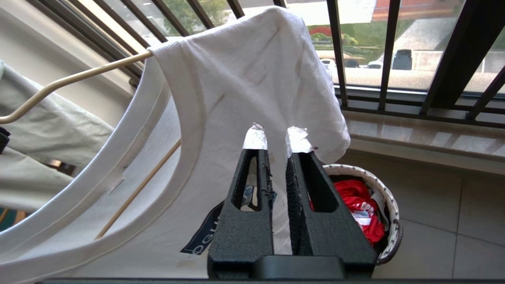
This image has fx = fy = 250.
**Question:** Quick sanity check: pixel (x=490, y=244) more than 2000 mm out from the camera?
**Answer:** no

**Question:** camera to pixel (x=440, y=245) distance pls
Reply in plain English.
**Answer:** Depth: 987 mm.

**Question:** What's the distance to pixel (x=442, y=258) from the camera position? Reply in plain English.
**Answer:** The depth is 970 mm.

